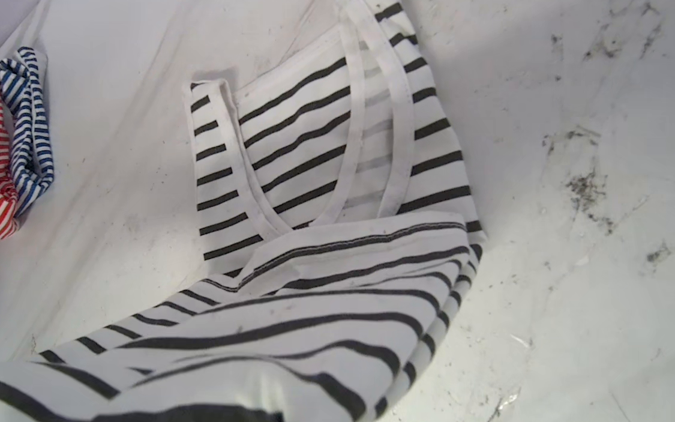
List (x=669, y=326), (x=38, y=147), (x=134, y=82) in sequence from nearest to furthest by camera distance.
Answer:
(x=669, y=326) → (x=134, y=82) → (x=38, y=147)

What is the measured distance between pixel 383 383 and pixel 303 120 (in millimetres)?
204

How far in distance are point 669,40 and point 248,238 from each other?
9.62 inches

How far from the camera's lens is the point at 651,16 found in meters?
0.192

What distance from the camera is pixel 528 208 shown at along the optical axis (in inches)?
8.28

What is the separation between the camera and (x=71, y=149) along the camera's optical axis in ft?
1.391

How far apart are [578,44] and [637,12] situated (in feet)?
0.076

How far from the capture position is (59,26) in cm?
45.0

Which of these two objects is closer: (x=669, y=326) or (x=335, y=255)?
(x=669, y=326)

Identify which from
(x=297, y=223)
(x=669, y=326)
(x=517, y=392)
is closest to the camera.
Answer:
(x=669, y=326)

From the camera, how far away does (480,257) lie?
0.216 metres

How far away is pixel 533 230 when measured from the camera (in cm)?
20.9

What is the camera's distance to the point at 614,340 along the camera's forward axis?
7.54 inches

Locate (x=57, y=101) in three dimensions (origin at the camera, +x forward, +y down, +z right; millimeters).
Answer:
(445, -121, -332)

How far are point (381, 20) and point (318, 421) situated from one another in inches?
8.69

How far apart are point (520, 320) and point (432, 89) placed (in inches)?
4.82

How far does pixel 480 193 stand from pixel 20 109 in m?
0.514

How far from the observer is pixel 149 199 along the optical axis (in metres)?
0.354

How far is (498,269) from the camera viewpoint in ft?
0.705

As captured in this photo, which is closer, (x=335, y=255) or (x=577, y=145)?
(x=577, y=145)

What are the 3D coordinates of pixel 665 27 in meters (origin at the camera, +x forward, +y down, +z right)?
(0.190, -0.073, 0.138)

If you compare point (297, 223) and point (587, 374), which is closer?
point (587, 374)

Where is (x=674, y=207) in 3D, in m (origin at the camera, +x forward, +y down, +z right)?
(0.185, -0.001, 0.139)
